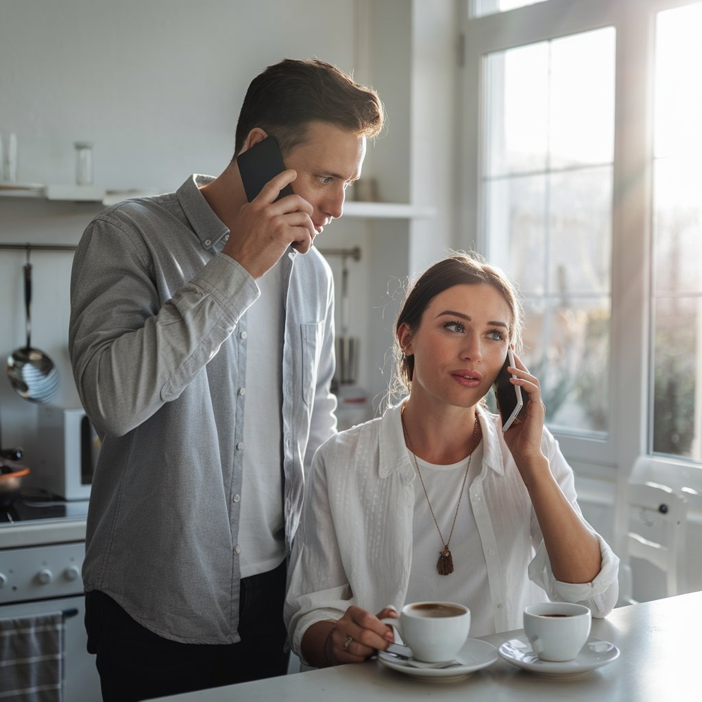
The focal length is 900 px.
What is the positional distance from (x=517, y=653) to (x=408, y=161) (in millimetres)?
2324

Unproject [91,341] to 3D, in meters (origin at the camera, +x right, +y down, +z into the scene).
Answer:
(-0.38, -0.01, 1.30)

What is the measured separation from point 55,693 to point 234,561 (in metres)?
1.14

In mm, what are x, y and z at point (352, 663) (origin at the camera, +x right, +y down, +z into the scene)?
(1, 404, 1160)

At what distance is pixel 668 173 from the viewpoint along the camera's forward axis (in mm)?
2609

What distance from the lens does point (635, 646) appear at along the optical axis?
1.21 metres

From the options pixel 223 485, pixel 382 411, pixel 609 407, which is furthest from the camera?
pixel 382 411

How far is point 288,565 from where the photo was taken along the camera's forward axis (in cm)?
152

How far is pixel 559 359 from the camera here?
2.98 metres

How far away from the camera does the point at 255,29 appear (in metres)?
3.14

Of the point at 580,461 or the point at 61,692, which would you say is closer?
the point at 61,692

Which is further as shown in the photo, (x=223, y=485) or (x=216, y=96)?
(x=216, y=96)

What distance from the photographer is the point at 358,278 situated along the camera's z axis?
3404 millimetres

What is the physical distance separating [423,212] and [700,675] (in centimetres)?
222

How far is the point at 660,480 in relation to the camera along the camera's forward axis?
247 centimetres

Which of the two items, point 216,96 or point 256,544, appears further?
point 216,96

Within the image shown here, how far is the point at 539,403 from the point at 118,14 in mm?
2129

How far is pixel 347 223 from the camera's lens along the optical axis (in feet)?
11.0

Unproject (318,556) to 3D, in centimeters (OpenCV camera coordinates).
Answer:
(-5, 34, 148)

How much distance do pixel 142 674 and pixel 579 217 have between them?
2043 millimetres

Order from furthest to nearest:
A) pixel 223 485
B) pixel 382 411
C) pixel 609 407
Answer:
pixel 382 411 > pixel 609 407 > pixel 223 485

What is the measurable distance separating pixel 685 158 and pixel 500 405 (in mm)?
1422

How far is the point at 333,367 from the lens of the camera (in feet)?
6.07
